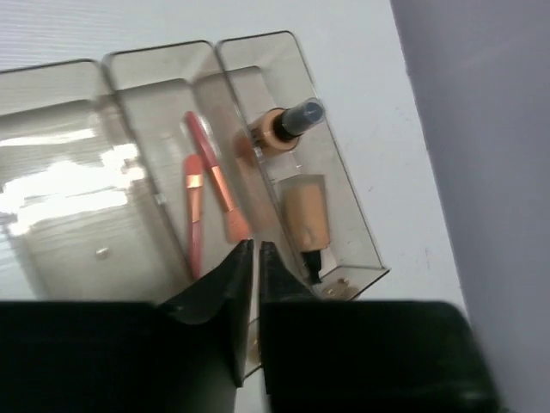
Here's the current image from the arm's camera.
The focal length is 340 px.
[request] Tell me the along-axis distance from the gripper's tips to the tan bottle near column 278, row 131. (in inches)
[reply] Roughly 5.2 in
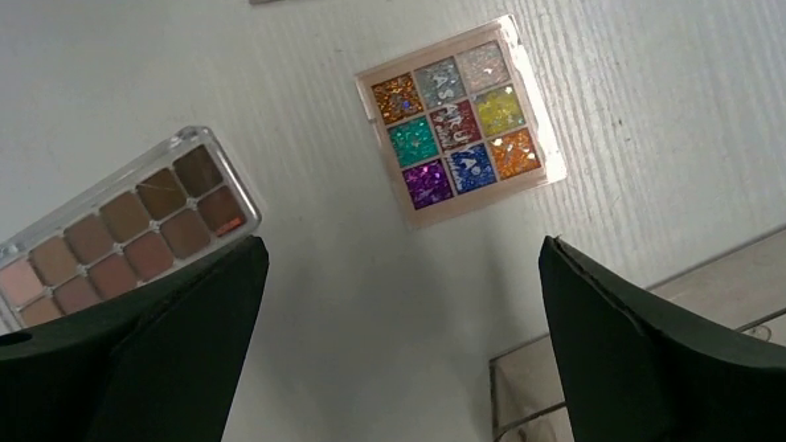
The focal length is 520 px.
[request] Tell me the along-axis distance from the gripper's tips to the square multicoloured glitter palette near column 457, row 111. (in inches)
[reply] Roughly 3.2 in
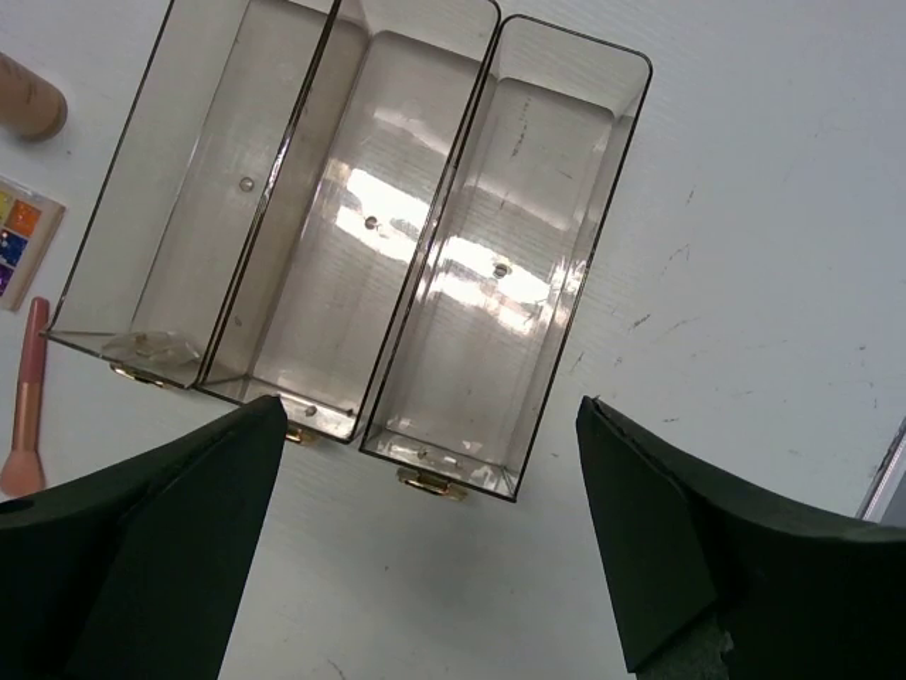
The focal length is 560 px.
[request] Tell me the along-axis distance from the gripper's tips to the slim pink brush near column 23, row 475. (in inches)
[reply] Roughly 2.4 in
